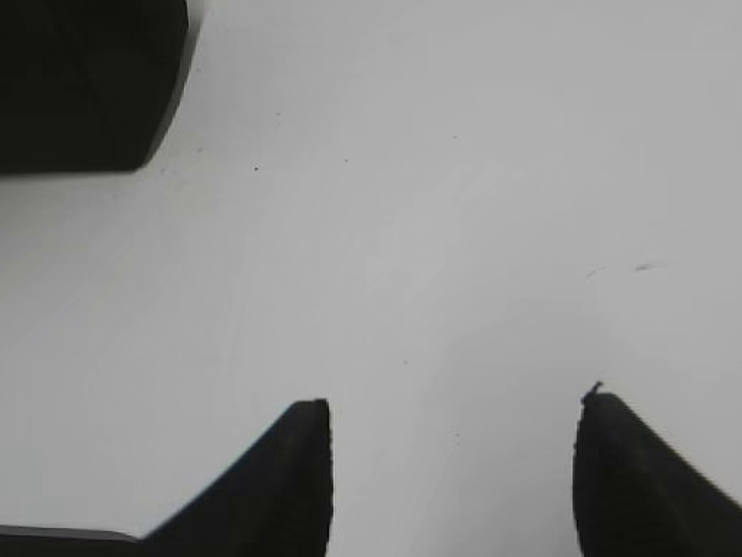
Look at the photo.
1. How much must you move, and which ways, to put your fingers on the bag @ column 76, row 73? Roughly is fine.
Left 8 inches; up 1 inch; forward 12 inches
